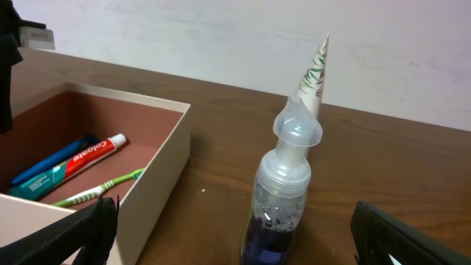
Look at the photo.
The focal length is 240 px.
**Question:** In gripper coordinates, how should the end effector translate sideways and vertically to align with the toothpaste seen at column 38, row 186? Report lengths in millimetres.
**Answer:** In the gripper's own frame, pointing the fingers straight at the toothpaste seen at column 38, row 186 calls for a shift of 229 mm to the left and 102 mm down.

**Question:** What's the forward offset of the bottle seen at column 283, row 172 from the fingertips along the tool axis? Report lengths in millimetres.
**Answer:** About 71 mm, forward only.

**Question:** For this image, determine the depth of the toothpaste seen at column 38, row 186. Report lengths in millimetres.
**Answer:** 276 mm from the camera.

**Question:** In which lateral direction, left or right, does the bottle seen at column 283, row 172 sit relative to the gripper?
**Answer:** Right, as far as I can tell.

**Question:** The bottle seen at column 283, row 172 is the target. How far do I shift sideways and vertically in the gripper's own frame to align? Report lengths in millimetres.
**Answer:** In the end effector's frame, pointing the fingers straight at the bottle seen at column 283, row 172 calls for a shift of 35 mm to the right and 26 mm down.

